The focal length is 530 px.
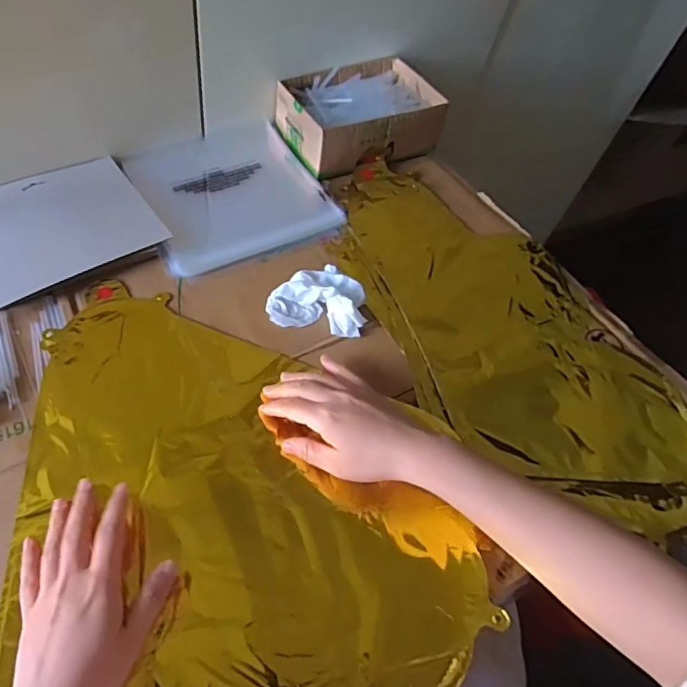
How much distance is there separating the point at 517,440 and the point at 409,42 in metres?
0.60

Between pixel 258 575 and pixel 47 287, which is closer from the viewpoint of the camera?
pixel 258 575

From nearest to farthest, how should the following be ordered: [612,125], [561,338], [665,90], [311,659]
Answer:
[311,659] → [561,338] → [612,125] → [665,90]

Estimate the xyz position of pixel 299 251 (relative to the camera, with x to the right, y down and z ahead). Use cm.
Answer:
(-5.4, -10.6, 59.2)

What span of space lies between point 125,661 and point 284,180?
528 millimetres

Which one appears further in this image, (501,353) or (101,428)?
(501,353)

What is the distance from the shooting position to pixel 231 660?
0.37 m

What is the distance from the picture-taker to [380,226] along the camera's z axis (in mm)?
629

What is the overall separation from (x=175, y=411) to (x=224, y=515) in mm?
100

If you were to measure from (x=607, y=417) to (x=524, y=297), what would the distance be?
146mm

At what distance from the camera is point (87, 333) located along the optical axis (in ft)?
1.57

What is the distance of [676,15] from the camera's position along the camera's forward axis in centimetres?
108.3

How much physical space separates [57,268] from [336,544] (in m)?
0.39

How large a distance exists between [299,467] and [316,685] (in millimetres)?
153

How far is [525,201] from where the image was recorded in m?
1.44

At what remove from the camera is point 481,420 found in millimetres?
507

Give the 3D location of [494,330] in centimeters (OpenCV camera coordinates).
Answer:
(15.1, -1.6, 57.6)

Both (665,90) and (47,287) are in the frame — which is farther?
(665,90)

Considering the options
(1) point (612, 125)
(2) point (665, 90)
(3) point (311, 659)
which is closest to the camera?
(3) point (311, 659)

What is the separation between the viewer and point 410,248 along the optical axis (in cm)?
61.3

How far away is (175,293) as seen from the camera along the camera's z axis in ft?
1.73

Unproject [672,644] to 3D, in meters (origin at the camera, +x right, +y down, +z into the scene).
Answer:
(0.193, 0.179, 0.359)

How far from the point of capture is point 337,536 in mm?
428
